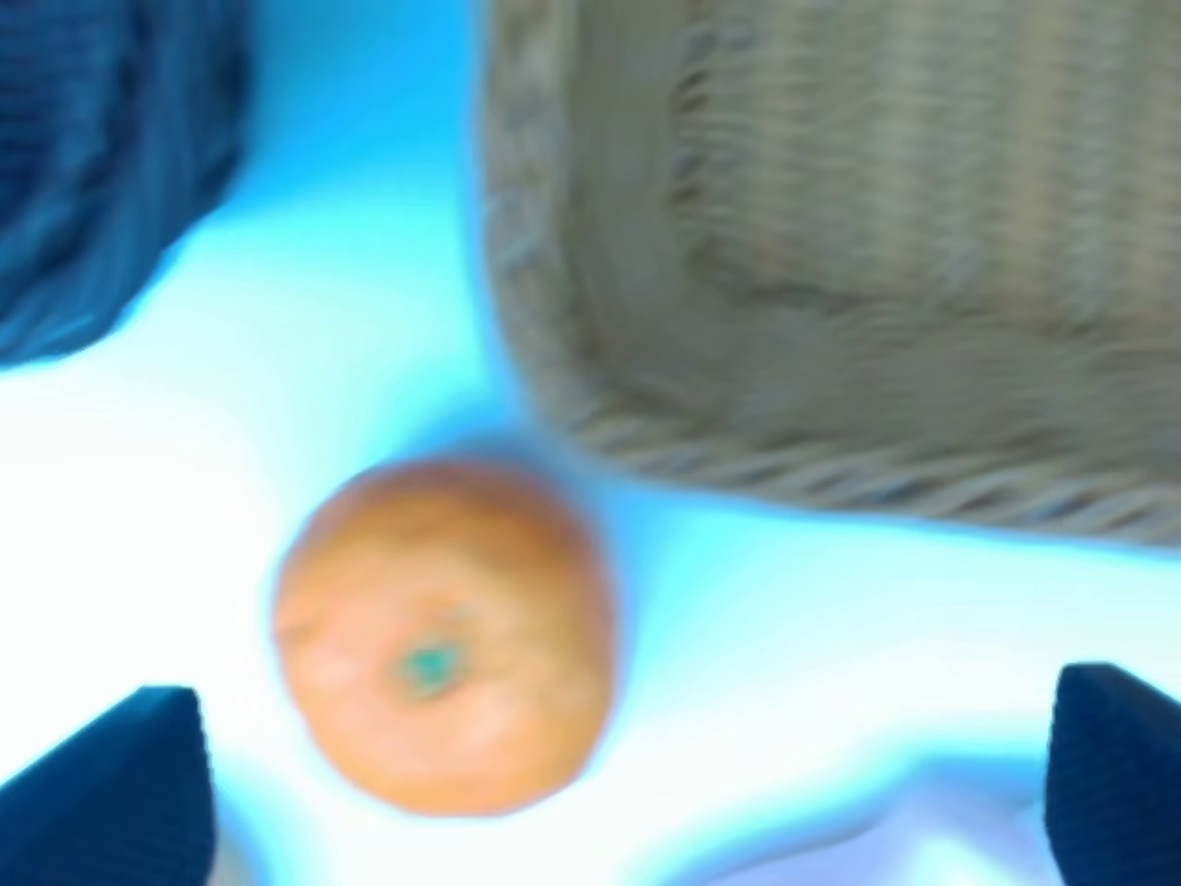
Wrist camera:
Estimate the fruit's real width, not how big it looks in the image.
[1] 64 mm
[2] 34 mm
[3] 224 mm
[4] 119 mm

1

